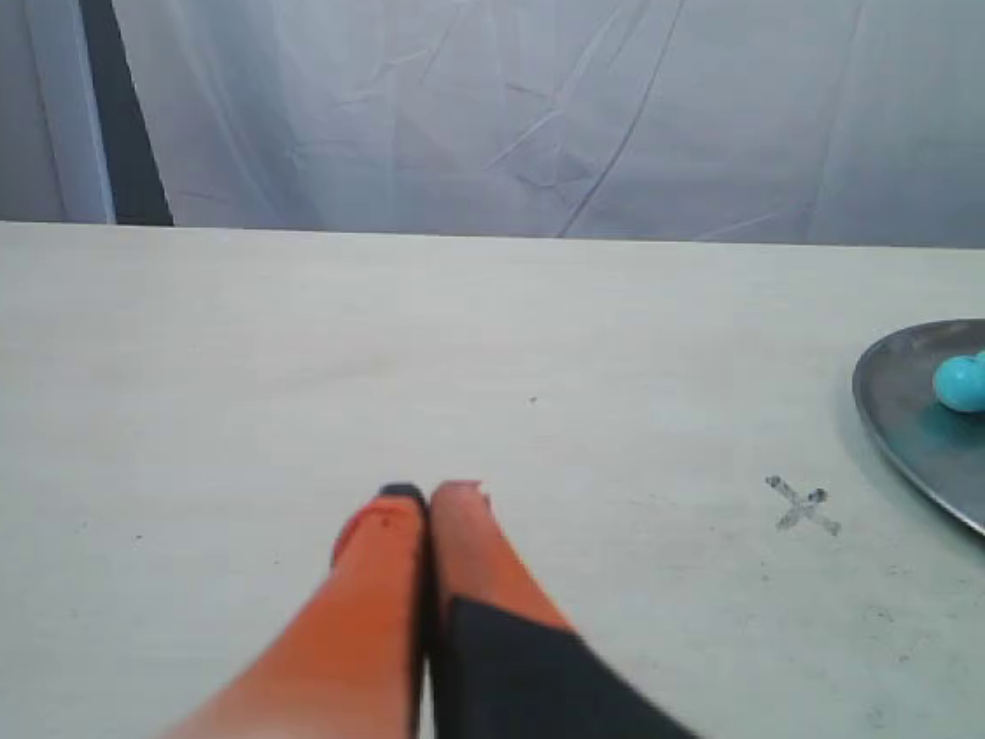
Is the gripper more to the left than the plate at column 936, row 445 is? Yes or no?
Yes
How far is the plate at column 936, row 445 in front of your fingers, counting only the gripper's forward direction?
~308 mm
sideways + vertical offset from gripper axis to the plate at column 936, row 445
271 mm right; 155 mm down
